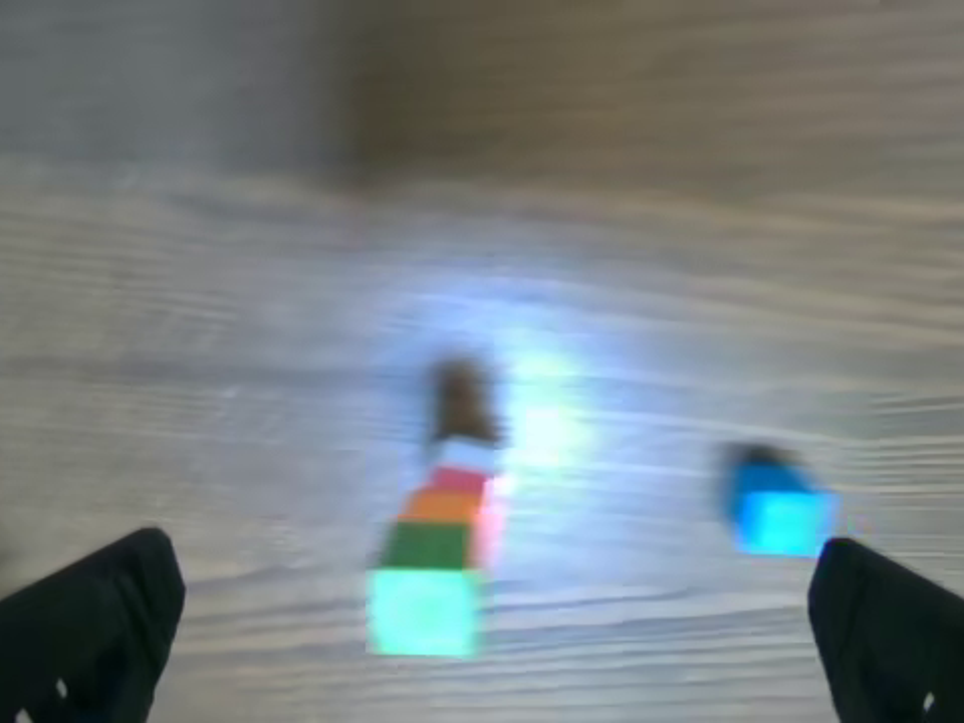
How far does the arm still need to advance before the fingertips are even with the blue cube located at 776,515? Tell me briefly.
Answer:
Roughly 11.5 centimetres ahead of the tips.
am i left of the blue cube located at 776,515
Answer:
yep
